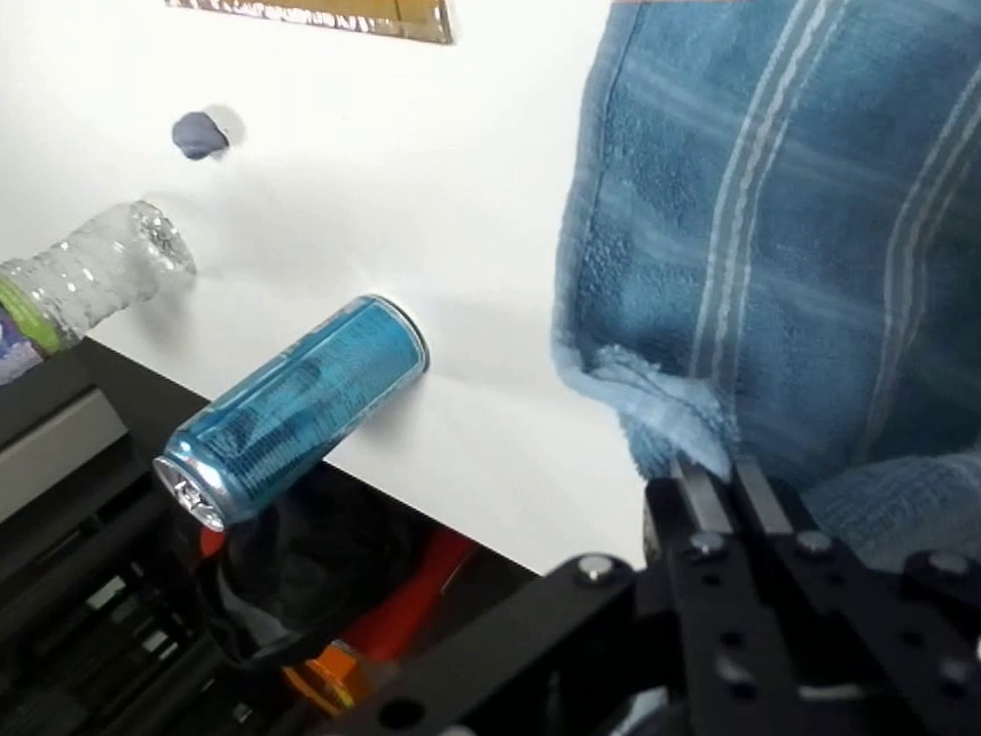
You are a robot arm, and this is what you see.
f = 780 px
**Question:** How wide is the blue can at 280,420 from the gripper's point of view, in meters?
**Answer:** approx. 0.062 meters

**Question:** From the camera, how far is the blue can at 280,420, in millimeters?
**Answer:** approx. 442 millimeters

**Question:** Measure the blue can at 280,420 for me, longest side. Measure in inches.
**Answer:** approx. 6.7 inches

